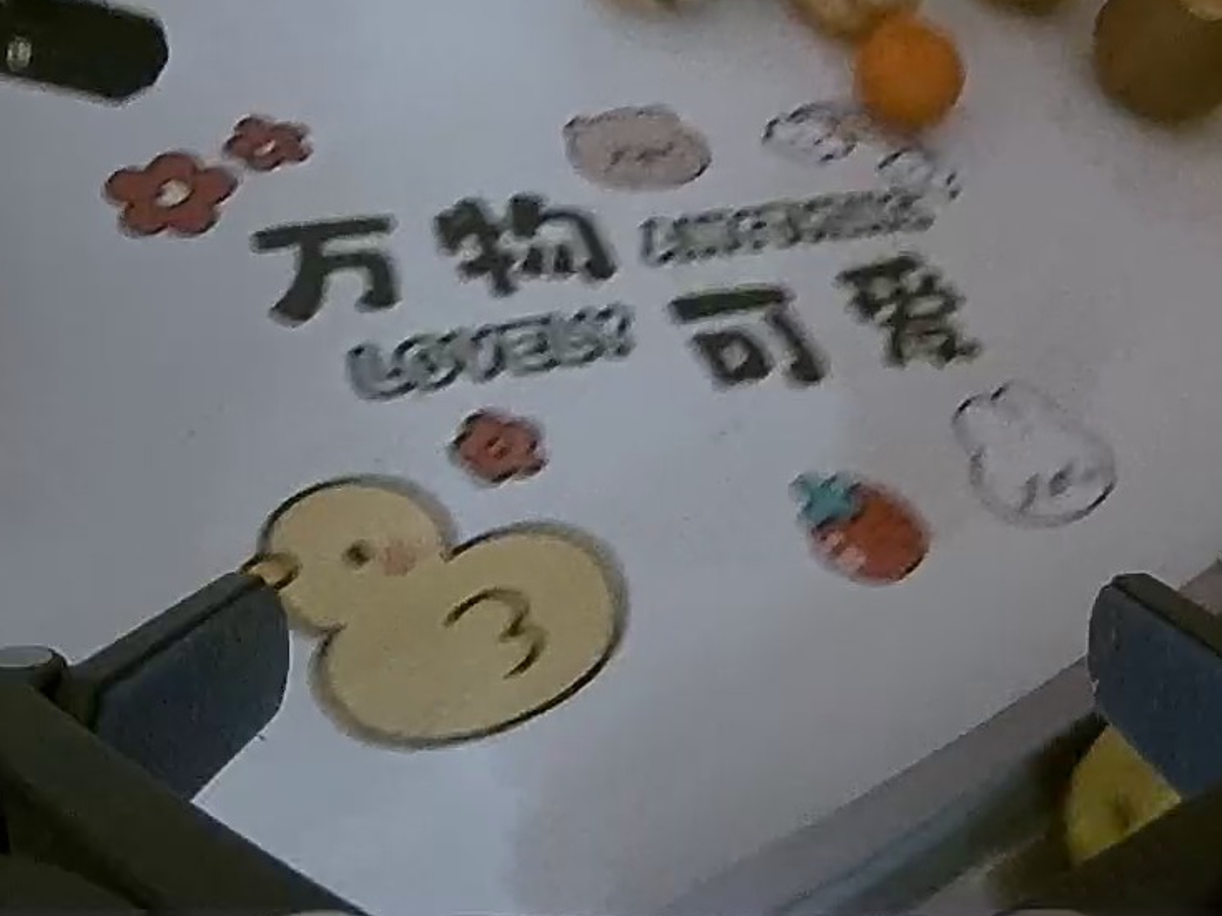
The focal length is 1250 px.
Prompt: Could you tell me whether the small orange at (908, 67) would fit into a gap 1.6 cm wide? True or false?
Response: False.

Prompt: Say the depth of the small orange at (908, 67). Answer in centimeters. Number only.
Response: 36.5

